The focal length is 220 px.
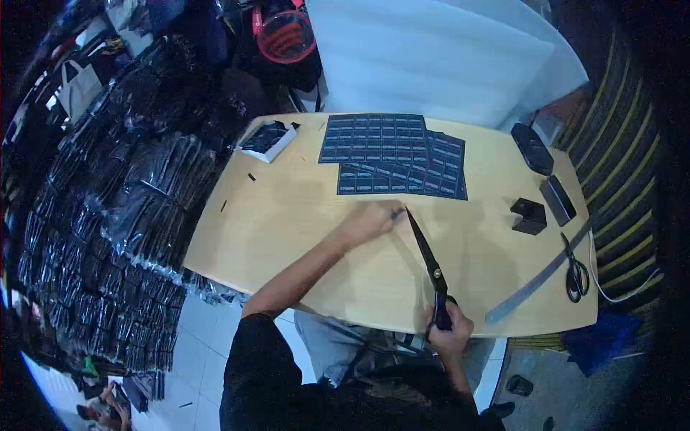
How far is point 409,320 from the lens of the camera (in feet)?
1.16

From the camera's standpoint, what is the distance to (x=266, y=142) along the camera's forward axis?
596mm

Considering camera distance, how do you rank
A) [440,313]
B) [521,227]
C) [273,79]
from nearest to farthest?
[440,313] → [521,227] → [273,79]

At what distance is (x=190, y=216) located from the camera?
53.6 centimetres

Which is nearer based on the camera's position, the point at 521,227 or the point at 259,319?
the point at 259,319

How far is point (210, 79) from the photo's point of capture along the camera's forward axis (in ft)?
2.40

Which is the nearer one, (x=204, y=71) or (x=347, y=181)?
(x=347, y=181)

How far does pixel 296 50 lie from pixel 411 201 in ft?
2.18

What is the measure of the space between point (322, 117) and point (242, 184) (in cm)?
33.3

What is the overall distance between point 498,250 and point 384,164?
341mm

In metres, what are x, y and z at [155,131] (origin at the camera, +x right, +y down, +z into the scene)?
(-0.714, -0.348, 0.622)

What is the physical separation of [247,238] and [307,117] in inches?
17.36

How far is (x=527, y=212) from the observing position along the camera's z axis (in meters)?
0.36

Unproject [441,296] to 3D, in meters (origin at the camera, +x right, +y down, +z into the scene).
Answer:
(0.180, 0.130, 0.316)

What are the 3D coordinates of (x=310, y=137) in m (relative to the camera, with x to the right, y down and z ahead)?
(-0.064, -0.237, 0.620)

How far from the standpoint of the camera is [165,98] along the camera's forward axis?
2.009 feet

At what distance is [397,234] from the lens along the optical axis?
434mm

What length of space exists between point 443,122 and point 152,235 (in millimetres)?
936

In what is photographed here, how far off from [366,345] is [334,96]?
0.81 meters

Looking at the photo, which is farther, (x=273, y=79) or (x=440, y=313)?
(x=273, y=79)

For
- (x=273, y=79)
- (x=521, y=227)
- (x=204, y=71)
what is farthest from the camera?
(x=273, y=79)

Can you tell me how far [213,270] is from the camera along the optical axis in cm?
50.1

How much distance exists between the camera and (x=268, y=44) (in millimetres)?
589
